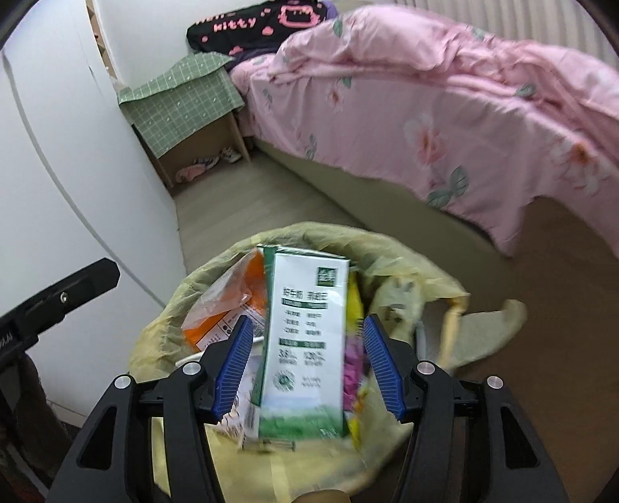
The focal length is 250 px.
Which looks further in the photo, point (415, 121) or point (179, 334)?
point (415, 121)

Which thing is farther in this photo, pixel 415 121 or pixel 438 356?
pixel 415 121

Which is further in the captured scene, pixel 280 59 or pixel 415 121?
pixel 280 59

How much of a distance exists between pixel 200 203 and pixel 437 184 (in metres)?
1.26

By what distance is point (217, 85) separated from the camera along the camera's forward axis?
106.9 centimetres

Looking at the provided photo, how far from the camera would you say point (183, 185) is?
157.4 cm

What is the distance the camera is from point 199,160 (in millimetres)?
1599

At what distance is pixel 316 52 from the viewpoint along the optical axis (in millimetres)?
521

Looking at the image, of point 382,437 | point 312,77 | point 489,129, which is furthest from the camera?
point 312,77

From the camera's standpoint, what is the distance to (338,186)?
858mm

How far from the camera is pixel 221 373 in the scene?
75mm

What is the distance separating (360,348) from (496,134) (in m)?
0.37

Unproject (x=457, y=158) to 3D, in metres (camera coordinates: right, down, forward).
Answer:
(0.271, -0.172, 0.373)

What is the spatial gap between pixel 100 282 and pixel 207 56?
147.2 cm

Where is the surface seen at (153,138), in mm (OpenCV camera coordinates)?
(-872, -645, 1088)

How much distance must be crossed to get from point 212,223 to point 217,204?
0.517ft

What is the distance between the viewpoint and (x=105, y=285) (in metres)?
0.10

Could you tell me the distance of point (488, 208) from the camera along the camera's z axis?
1.192 feet

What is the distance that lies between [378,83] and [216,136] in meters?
1.44

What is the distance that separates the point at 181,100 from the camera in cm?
104.1

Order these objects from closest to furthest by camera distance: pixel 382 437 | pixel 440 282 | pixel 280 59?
1. pixel 382 437
2. pixel 440 282
3. pixel 280 59

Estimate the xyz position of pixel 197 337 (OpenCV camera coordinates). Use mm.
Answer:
(-96, 73, 186)

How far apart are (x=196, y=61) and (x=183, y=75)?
0.12 meters
